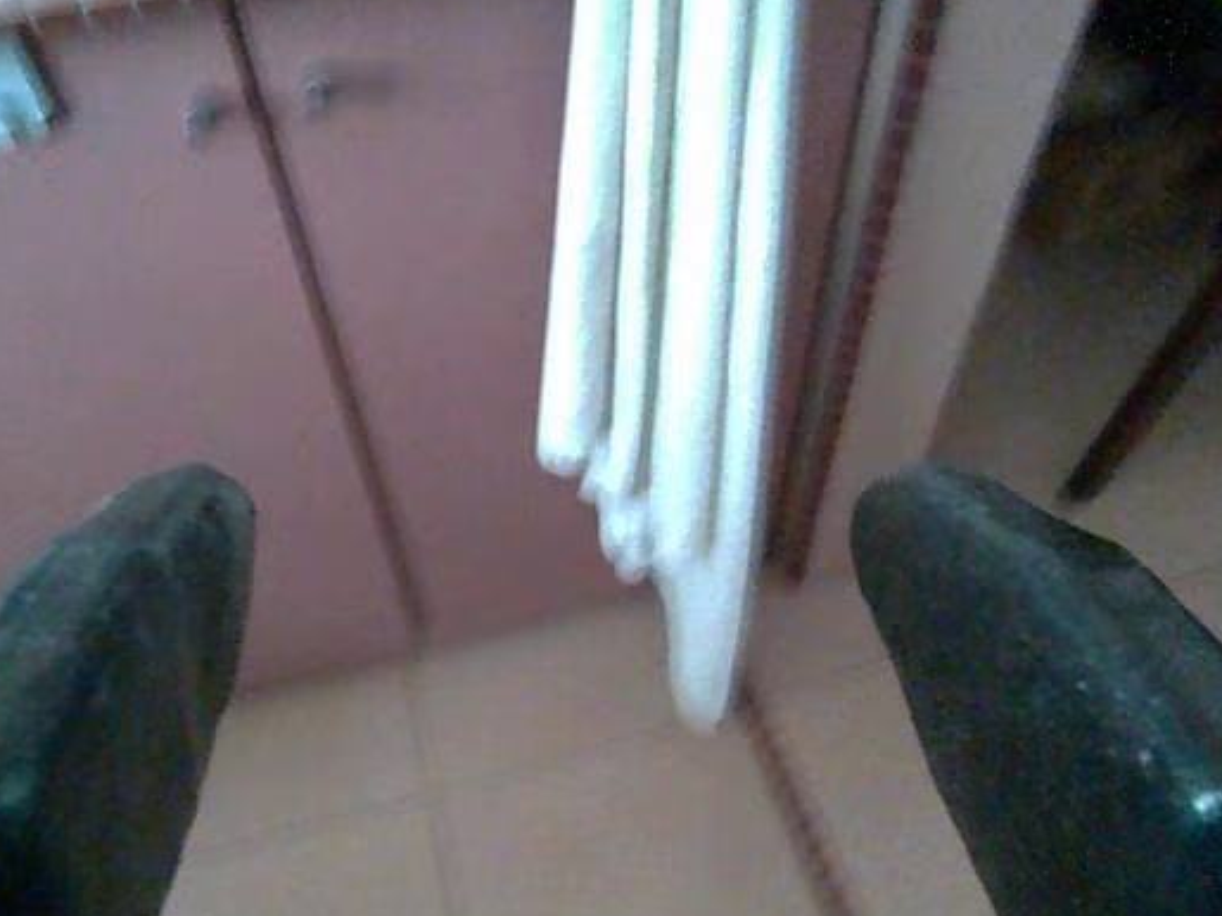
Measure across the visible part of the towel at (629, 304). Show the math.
Actual size ≈ 12.1 cm
Endpoints: (548, 298), (777, 317)
Size in the image = √((777 - 548)² + (317 - 298)²) = 230 px
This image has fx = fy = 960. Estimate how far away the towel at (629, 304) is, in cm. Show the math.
Distance from the camera = focal length · actual size / size in the image = 960 · 12.1 / 230 = 50.5 cm
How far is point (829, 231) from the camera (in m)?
0.616
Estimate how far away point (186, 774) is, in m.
0.075
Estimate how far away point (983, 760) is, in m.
0.077
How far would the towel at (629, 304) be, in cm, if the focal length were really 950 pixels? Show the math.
Distance from the camera = focal length · actual size / size in the image = 950 · 12.1 / 230 = 50.0 cm
